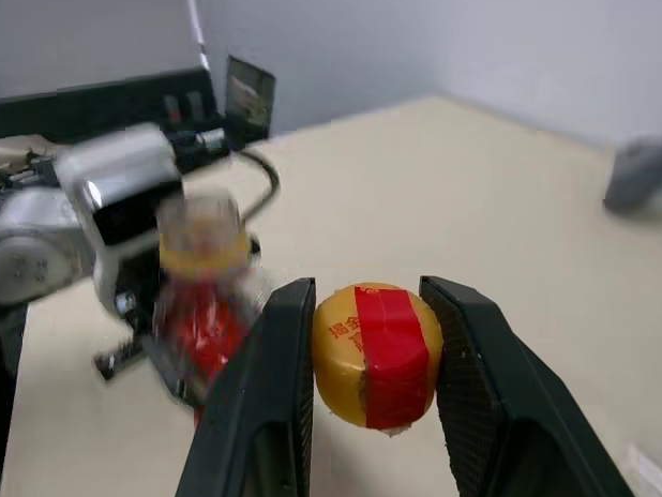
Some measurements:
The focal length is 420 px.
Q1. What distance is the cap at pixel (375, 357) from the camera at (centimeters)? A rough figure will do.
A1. 8 centimeters.

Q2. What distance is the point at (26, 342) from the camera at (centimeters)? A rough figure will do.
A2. 39 centimeters.

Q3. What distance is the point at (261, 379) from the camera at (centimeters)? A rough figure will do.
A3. 6 centimeters.

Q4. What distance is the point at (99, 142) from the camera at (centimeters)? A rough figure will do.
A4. 19 centimeters.

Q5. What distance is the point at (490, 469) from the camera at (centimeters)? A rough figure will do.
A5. 6 centimeters.

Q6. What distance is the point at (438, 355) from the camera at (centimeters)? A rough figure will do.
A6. 8 centimeters.

